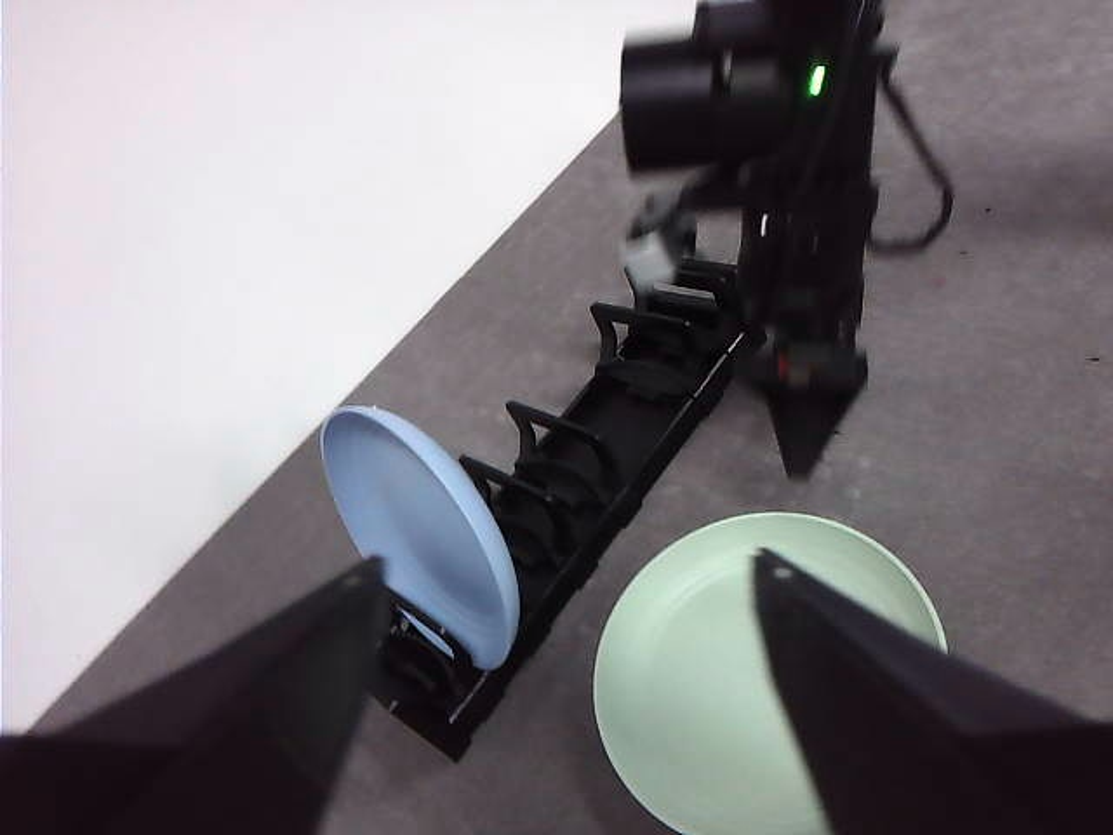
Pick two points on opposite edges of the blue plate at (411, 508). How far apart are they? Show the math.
Physical size ≈ 18.3 cm
Edges: (328, 418), (515, 628)
Size in the image = sqrt((515 - 328)^2 + (628 - 418)^2) = 281 px
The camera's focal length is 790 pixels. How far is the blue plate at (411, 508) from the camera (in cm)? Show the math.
Depth = focal length * physical size / size in the image = 790 * 18.3 / 281 = 51.4 cm
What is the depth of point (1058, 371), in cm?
51.6
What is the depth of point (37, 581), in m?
0.707
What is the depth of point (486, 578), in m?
0.507
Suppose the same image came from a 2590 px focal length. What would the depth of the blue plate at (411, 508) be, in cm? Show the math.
Depth = focal length * physical size / size in the image = 2590 * 18.3 / 281 = 168.7 cm
